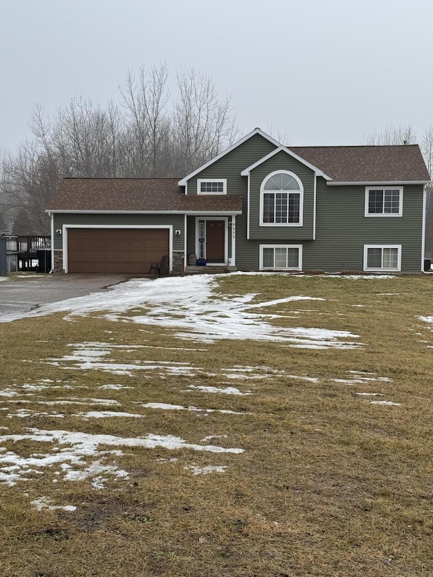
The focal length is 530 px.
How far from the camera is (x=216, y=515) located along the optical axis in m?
2.84

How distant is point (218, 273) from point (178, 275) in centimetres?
173

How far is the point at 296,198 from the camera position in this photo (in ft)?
77.9

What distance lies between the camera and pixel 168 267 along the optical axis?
910 inches

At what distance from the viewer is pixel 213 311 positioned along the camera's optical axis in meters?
11.9

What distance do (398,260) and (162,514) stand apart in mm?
22880

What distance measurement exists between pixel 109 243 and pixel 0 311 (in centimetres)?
1254

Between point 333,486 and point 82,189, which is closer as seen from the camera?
point 333,486

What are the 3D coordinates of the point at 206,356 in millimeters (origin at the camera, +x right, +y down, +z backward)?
(-129, 887, -7004)

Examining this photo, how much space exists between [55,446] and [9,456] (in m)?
0.31

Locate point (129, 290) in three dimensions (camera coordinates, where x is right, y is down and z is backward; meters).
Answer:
(-2.67, 0.06, -16.38)

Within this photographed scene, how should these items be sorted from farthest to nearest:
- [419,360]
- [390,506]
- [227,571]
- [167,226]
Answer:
[167,226], [419,360], [390,506], [227,571]

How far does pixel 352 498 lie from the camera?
3.05 metres

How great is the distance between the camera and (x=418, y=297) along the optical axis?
596 inches

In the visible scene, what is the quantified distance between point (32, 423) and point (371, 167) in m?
22.9

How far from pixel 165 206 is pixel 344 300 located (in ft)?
38.2

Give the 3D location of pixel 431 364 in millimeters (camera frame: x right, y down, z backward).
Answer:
(2703, 953, -6719)

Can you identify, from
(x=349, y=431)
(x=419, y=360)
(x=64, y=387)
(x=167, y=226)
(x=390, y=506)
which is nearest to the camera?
(x=390, y=506)

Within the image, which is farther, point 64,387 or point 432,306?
point 432,306

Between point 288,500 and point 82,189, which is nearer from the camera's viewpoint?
point 288,500

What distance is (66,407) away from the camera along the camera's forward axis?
462 centimetres

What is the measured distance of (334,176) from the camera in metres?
24.0

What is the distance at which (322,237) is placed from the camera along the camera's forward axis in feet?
79.2
